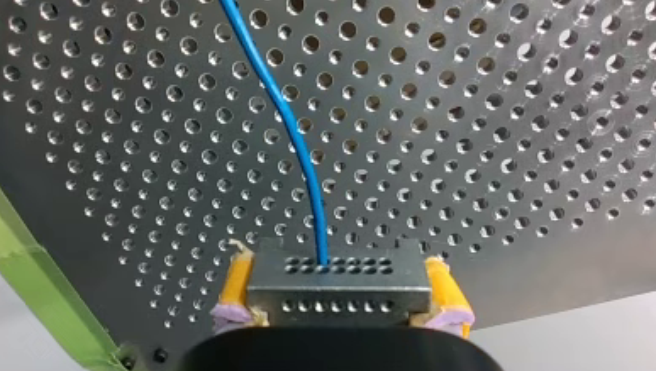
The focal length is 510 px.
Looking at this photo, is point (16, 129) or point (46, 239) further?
point (46, 239)

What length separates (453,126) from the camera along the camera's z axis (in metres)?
0.277

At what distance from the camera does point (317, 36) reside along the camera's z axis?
0.259 metres

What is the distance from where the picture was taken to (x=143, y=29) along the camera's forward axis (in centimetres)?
26.5

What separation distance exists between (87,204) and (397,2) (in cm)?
22.1

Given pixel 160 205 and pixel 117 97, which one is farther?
pixel 160 205

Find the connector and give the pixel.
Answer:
(336, 278)

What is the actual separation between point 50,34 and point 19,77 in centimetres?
3.3

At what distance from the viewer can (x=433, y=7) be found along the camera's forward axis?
249 millimetres

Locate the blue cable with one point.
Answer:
[292,124]

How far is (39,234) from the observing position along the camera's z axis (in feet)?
1.101

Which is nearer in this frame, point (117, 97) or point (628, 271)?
point (117, 97)

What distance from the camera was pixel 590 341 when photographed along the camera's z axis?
1.137 feet

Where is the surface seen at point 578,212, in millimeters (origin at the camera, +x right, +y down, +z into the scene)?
(146, 16, 297)

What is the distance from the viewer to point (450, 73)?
0.887ft

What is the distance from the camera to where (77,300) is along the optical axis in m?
0.363

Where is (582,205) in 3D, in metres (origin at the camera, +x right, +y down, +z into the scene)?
(0.147, 0.012, 0.295)

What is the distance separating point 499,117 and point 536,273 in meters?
0.112

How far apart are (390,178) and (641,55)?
139 mm
